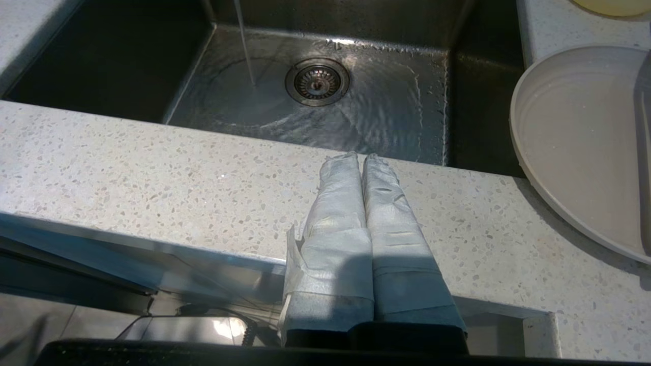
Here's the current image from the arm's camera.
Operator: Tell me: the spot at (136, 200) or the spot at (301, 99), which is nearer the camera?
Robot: The spot at (136, 200).
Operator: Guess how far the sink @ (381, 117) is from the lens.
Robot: Approximately 0.565 meters.
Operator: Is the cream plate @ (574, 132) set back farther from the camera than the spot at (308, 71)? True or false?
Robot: False.
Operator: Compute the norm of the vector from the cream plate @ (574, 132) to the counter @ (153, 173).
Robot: Approximately 0.342 meters.
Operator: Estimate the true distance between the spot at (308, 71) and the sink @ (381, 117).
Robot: Approximately 0.169 meters.
